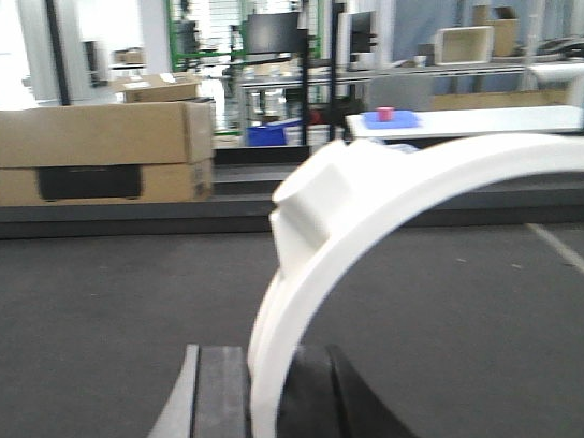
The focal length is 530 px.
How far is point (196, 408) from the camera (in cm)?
9.0
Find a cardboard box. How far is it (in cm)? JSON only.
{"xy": [116, 152], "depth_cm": 117.5}
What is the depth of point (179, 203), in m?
1.188
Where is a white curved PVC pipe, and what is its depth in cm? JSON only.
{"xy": [354, 192], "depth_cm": 9.0}
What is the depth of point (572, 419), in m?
0.611
